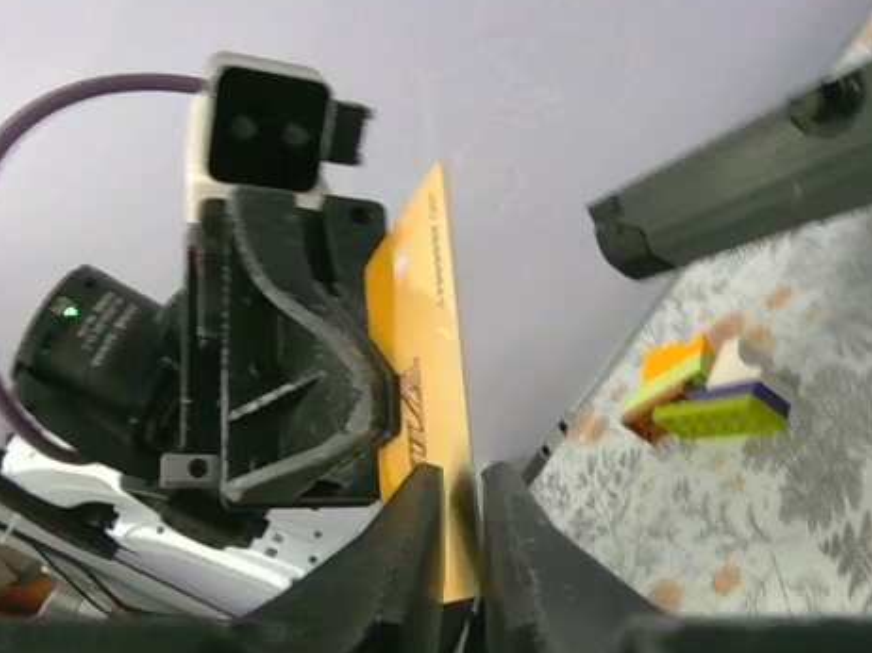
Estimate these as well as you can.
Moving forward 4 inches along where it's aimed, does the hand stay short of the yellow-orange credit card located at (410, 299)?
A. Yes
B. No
B
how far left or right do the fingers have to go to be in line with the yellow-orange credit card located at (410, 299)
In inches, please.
0.4 inches left.
